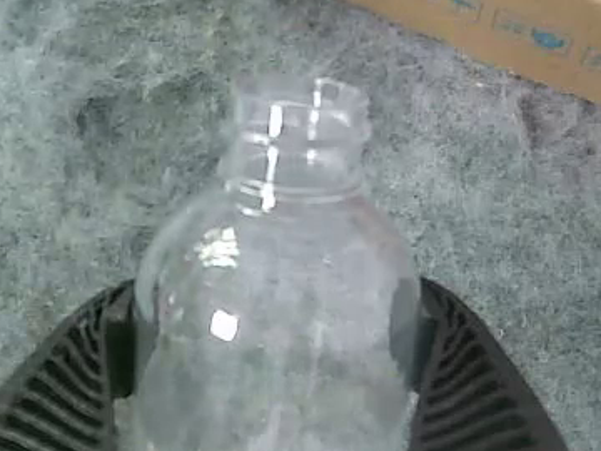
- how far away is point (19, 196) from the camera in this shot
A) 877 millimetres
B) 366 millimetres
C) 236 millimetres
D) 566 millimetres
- C)
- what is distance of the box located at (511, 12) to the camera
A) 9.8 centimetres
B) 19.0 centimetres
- B)
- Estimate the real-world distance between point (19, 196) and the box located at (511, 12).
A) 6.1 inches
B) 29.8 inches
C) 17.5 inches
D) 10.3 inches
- A)
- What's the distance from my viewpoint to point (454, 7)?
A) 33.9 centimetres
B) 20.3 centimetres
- B)
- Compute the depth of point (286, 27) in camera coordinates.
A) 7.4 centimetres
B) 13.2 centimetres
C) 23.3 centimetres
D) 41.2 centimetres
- C)
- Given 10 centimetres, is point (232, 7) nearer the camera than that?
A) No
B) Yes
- A)
